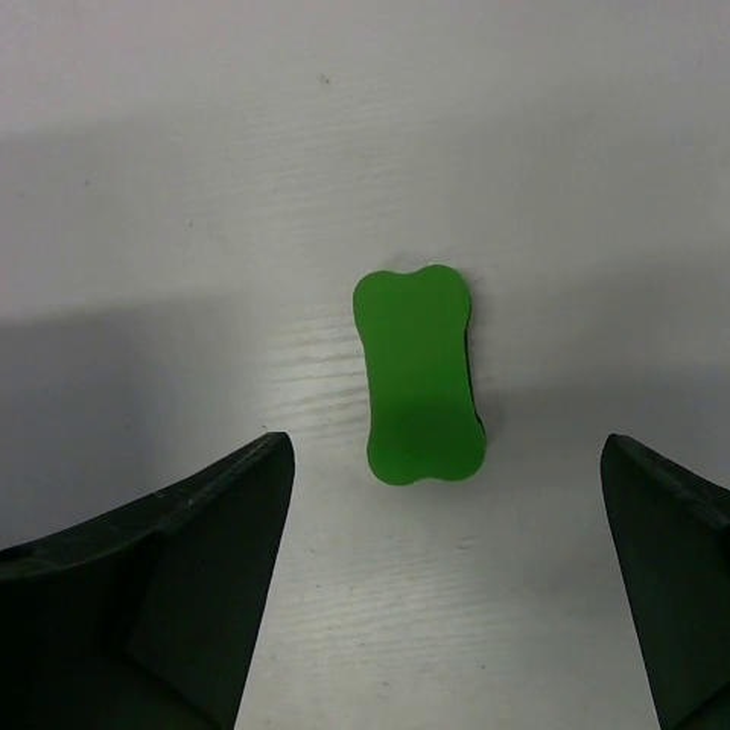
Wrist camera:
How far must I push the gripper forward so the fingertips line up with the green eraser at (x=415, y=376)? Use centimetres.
4.0 cm

